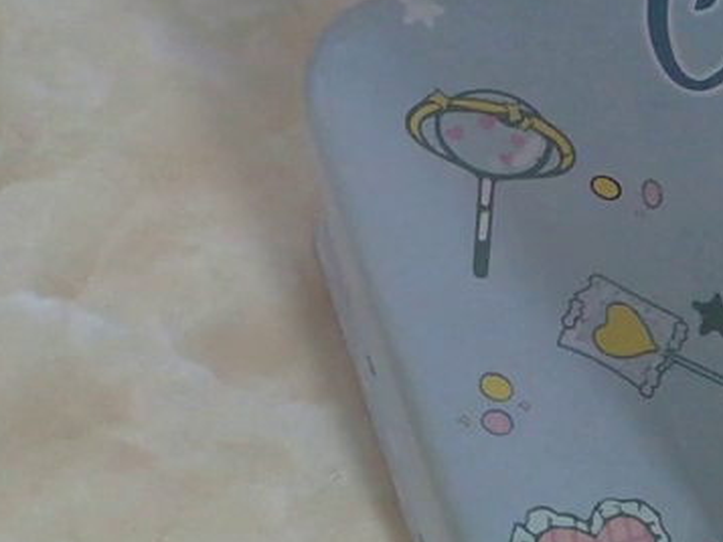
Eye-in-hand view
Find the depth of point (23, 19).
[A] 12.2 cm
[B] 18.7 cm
[B]
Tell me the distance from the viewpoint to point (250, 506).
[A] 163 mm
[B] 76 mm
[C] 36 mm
[A]
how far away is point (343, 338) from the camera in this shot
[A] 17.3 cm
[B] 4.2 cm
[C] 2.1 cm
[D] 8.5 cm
[A]
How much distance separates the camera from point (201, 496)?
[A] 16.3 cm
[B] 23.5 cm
[A]
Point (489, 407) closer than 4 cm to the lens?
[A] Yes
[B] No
[B]
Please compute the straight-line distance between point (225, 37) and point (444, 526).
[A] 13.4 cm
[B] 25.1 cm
[A]
